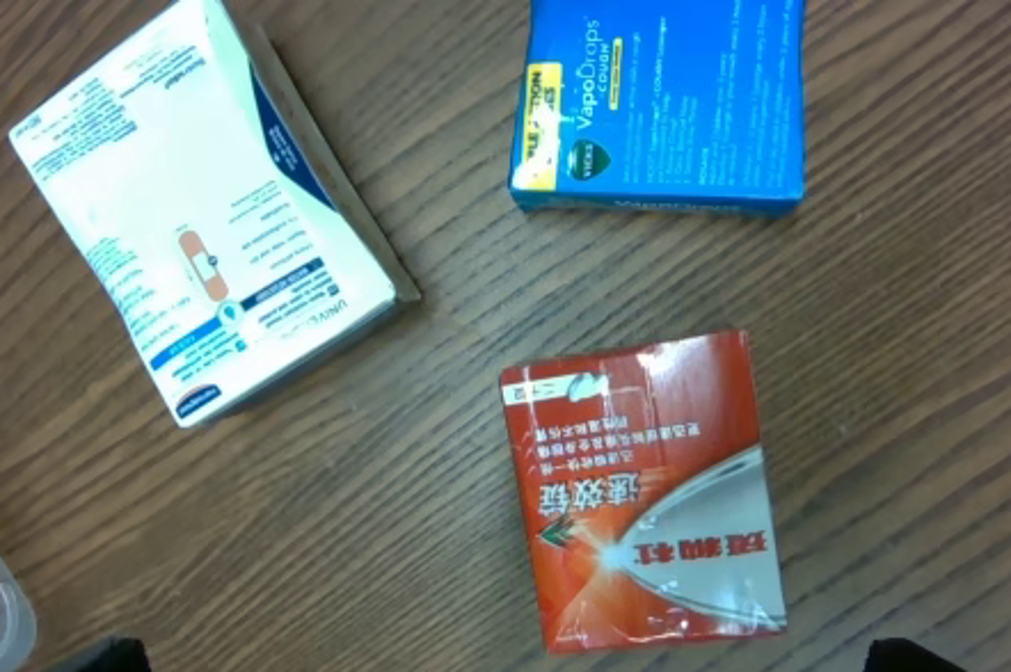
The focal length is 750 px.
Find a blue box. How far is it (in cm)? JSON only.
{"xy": [662, 122], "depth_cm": 20.4}
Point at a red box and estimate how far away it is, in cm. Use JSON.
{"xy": [630, 421], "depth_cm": 21.3}
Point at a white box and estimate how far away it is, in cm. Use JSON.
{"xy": [193, 184], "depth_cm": 22.0}
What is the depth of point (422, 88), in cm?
24.5
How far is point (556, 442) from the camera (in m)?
0.216
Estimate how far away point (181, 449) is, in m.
0.268
